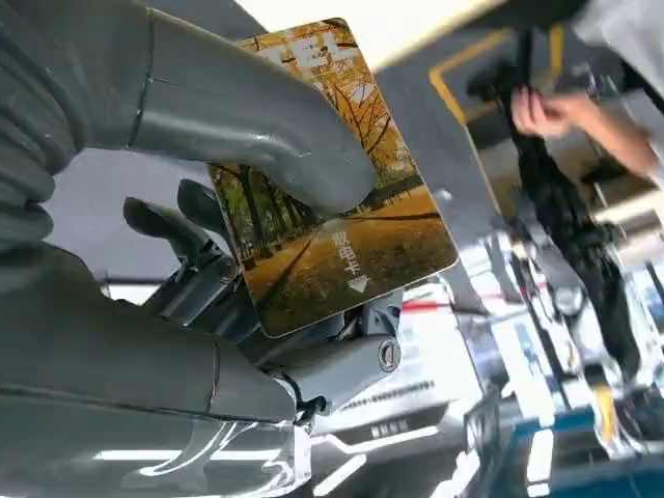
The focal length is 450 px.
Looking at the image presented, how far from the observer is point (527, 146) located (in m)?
1.983

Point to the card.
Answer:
(336, 257)

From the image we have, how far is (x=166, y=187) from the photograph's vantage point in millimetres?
2324

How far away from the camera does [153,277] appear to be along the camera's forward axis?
12.040 feet

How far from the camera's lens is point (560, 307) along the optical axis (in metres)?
1.575
